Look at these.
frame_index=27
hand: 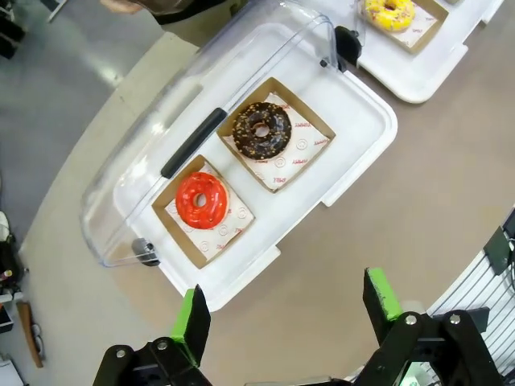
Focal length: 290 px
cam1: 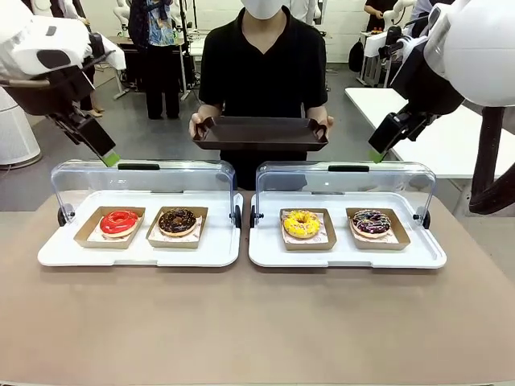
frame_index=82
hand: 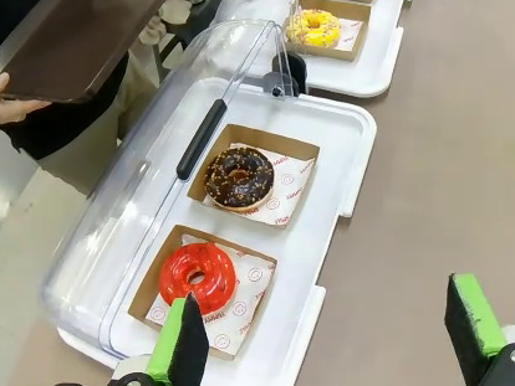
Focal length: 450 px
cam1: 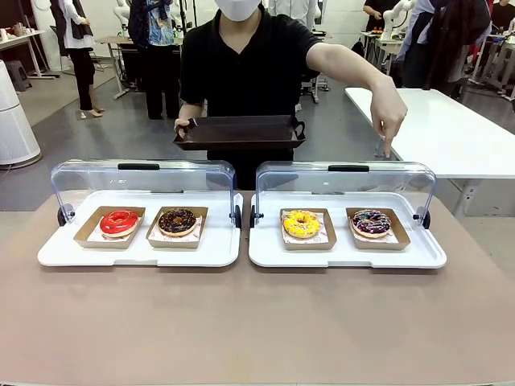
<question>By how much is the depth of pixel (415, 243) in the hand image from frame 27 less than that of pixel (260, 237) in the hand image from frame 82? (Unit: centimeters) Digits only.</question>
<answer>15.7</answer>
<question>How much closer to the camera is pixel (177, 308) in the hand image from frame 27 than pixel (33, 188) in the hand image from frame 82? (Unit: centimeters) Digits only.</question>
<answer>126.5</answer>
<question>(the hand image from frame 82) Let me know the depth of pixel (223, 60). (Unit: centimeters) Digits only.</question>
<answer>50.5</answer>
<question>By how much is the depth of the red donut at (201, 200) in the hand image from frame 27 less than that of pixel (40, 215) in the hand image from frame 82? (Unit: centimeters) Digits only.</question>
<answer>120.5</answer>
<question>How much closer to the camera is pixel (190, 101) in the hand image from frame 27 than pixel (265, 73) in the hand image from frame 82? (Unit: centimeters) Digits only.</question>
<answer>34.7</answer>
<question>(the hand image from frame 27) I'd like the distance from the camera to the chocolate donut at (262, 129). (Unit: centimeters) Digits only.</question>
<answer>44.5</answer>
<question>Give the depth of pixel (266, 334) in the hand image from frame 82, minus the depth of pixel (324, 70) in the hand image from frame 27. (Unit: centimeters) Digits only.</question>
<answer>7.1</answer>
